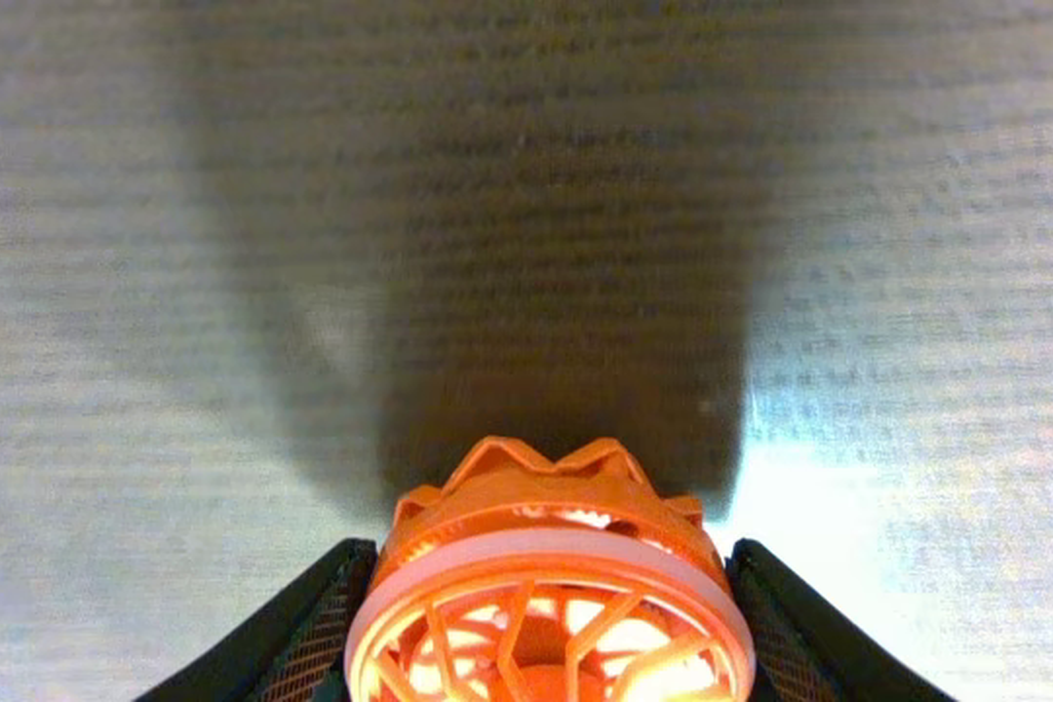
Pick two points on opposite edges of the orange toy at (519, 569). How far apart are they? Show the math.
Real span: about 4.2 cm
Edges: (375, 569), (722, 569)
Span in the image = 722 - 375 = 347 px
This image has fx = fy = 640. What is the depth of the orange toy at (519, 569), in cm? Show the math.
Depth = focal length * real span / span in the image = 640 * 4.2 / 347 = 7.7 cm
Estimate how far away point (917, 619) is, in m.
0.114
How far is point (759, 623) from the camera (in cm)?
7.3
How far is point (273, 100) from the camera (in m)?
0.070
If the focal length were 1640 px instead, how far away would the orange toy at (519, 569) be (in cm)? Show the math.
Depth = focal length * real span / span in the image = 1640 * 4.2 / 347 = 19.9 cm
